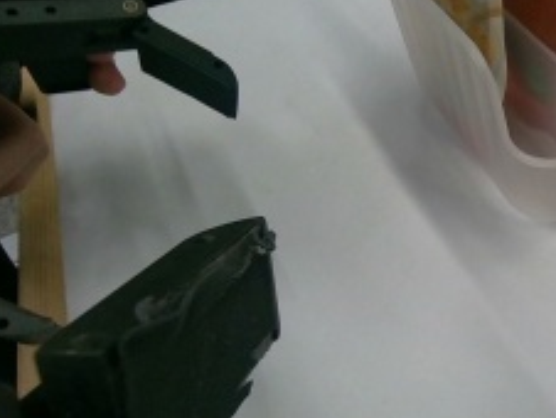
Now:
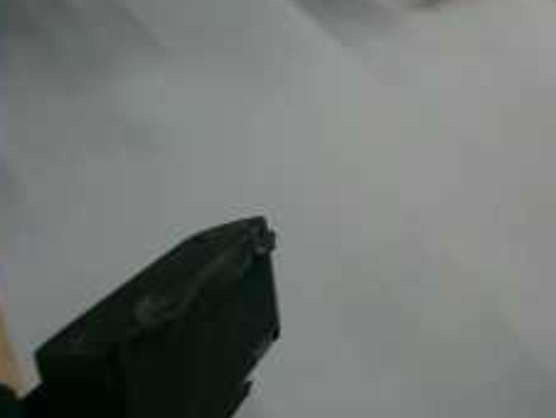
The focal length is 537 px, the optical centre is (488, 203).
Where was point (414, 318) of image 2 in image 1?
out of view
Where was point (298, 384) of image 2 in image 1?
out of view
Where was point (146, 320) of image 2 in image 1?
on the gripper
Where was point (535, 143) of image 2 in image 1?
out of view
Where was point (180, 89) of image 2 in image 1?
[295, 319]
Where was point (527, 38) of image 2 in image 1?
out of view
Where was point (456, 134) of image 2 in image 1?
out of view
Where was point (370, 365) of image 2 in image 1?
out of view
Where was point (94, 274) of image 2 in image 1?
out of view
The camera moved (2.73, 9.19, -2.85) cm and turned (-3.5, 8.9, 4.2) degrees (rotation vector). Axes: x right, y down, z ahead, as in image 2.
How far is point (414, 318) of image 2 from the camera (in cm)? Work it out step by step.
In image 1: out of view, so can't triangulate
Depth by eye: about 17.7 cm
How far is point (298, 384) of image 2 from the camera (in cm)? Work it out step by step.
In image 1: out of view, so can't triangulate
Depth by eye: about 16.5 cm
